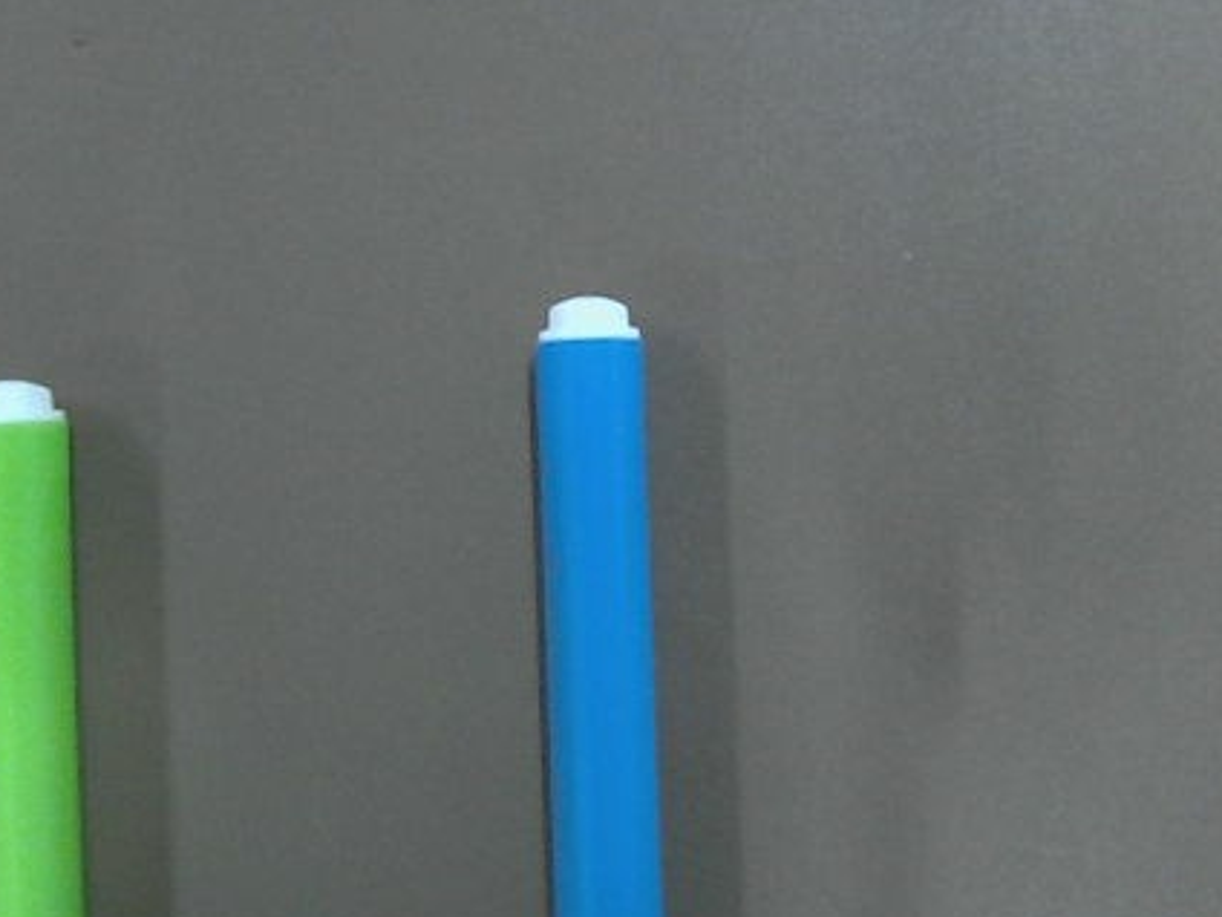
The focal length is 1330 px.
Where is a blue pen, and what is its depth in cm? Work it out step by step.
Location: (592, 439)
Edge pixels: (547, 652), (653, 648)
Size in the image = √((653 - 547)² + (652 - 648)²) = 106 px
Actual size ≈ 1.5 cm
Depth = focal length × actual size / size in the image = 1330 × 1.5 / 106 = 18.8 cm
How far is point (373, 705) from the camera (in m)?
0.203
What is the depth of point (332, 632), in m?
0.204
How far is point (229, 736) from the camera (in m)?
0.203
